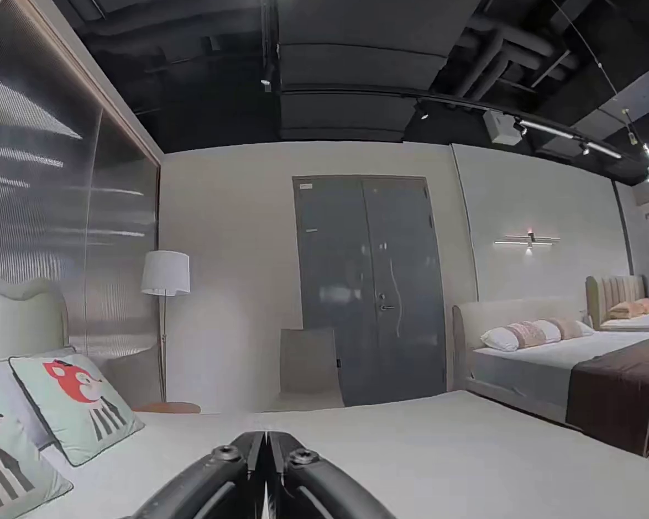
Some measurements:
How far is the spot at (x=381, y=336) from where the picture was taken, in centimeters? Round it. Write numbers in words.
Two hundred ninety-six centimetres.

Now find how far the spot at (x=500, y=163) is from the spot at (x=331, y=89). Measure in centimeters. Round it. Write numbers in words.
Two hundred forty-two centimetres.

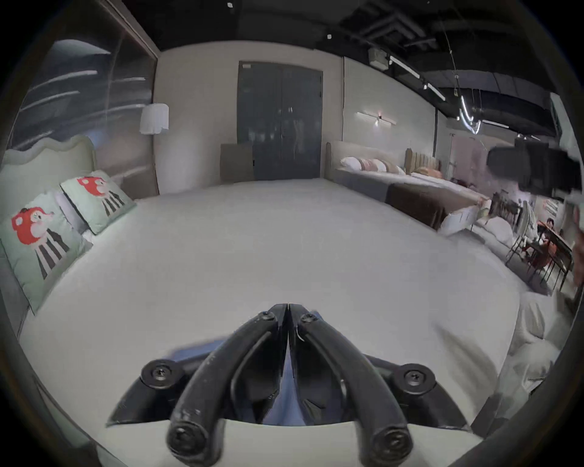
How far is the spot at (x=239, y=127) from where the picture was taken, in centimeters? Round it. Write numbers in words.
Two hundred twenty-six centimetres.

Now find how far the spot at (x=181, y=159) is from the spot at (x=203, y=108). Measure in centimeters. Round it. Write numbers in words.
Eighty-five centimetres.

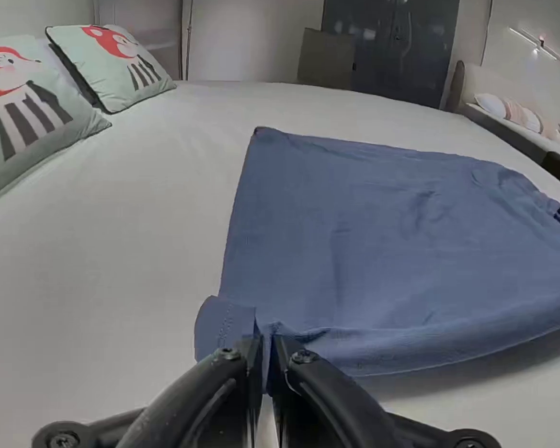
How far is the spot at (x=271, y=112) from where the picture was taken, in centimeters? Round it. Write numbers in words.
Sixty-seven centimetres.

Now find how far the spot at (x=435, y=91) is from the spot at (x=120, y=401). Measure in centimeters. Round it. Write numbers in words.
Three hundred forty-one centimetres.

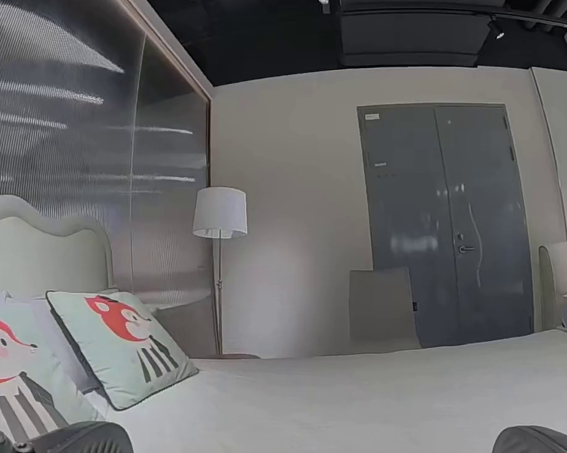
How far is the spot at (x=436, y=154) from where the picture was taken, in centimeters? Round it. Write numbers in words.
Two hundred eighty-six centimetres.

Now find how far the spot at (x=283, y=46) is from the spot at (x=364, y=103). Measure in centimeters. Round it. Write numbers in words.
One hundred five centimetres.

